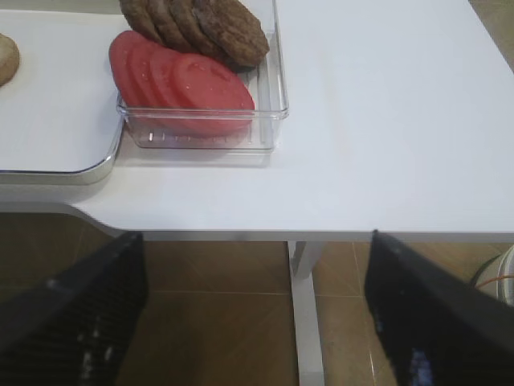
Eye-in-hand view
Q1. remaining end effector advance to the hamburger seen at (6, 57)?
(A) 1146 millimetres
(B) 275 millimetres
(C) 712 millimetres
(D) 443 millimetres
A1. B

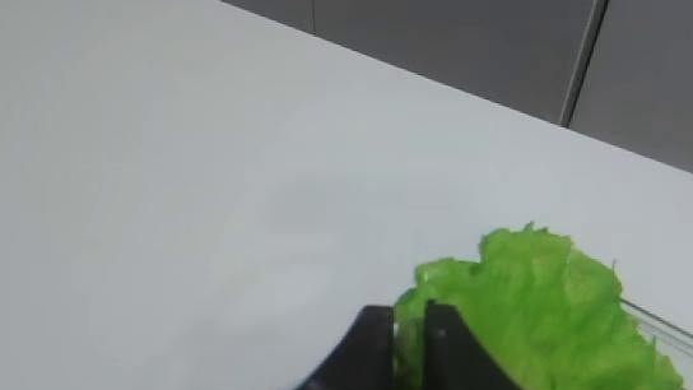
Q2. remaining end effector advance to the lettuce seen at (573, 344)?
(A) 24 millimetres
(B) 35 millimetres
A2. A

